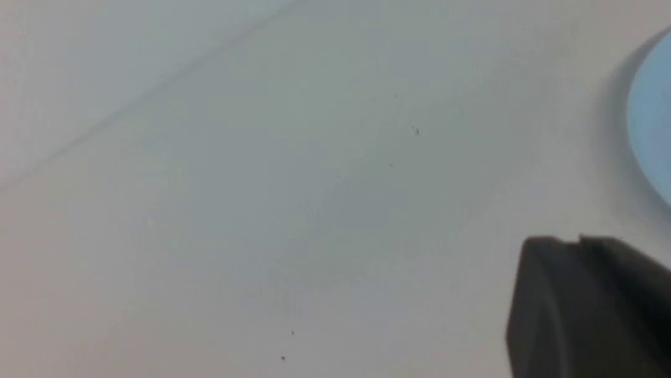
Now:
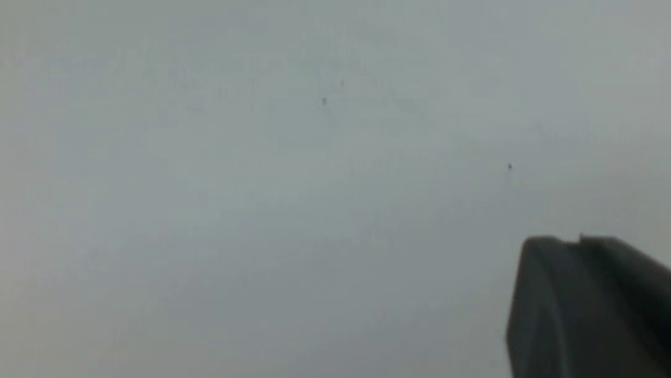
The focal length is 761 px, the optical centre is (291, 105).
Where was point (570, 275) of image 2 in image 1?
on the gripper
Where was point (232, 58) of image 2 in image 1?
[186, 329]
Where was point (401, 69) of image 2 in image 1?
[340, 312]
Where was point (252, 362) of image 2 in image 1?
out of view
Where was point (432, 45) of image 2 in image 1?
[358, 279]
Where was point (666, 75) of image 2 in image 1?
hidden
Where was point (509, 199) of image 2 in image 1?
out of view
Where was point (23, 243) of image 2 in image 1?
out of view
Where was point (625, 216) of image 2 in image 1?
out of view
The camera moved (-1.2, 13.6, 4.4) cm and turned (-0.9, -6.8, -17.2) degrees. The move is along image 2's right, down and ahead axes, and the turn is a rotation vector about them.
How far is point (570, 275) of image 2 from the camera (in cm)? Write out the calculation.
Match in image 1: it moves with the camera, so can't triangulate
Depth by eye: about 9.9 cm
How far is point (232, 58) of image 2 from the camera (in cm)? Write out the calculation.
Match in image 1: (186, 329)
Lens distortion: small
With the camera's turn undone = (186, 329) rotated by (0.9, 6.8, 17.2) degrees = (217, 286)
Disparity in y = 286 - 58 = 228 px
Pixels from centre = 286 - 105 = 181 px
Depth = (focal length * move down - pixels from centre * move ahead) / disparity = (761 * 13.6 - 181 * 4.4) / 228 = (10349.6 - 796.4) / 228 = 9553.2 / 228 = 41.9 cm
